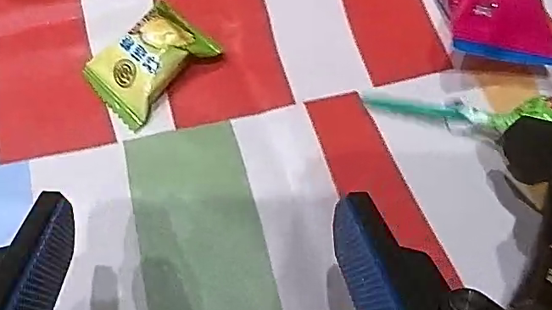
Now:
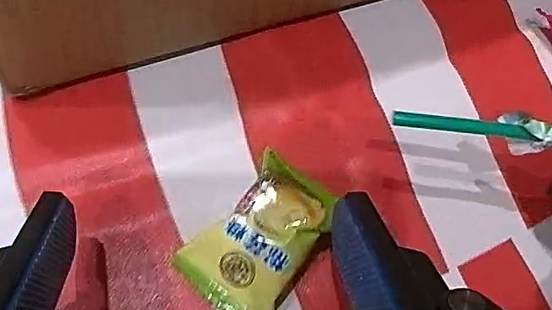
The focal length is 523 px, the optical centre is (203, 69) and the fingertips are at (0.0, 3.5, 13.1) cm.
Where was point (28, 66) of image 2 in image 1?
out of view
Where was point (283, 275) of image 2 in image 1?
[156, 78]
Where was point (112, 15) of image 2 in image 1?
out of view
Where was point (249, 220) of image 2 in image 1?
[136, 37]
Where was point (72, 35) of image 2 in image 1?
out of view
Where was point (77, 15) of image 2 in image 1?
out of view
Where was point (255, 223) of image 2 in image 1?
[140, 39]
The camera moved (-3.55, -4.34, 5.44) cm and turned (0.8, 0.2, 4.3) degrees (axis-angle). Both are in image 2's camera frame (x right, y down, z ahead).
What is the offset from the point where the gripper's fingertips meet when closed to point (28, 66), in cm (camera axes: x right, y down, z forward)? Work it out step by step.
In image 1: out of view, so can't triangulate
Estimated depth ≈ 14.9 cm
Right of the camera ≈ -5.2 cm
Down from the camera ≈ -0.1 cm
Offset = (right, down, depth) - fingertips = (-5.2, -0.1, 14.9) - (0.0, 3.5, 13.1) = (-5.2, -3.6, 1.8) cm
Between the fingers? no
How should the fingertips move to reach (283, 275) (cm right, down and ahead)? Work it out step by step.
In image 1: (156, 78)
Lens distortion: large, but it has little effect on this depth
Corrected for the turn = (156, 78) rotated by (-0.8, -0.2, -4.3) degrees = (155, 89)
Disparity in y = 89 - 275 = -186 px
Pixels from centre = 89 - 69 = 20 px
Depth = (focal length × move down - pixels from centre × move ahead) / disparity = (523 × (-4.34) - 20 × 5.44) / (-186) = (-2269.82 - 108.8) / (-186) = -2378.62 / (-186) = 12.8 cm
Right of the camera ≈ 2.1 cm
Down from the camera ≈ 5.4 cm
Offset = (right, down, depth) - fingertips = (2.1, 5.4, 12.8) - (0.0, 3.5, 13.1) = (2.1, 1.9, -0.3) cm
Between the fingers? maybe
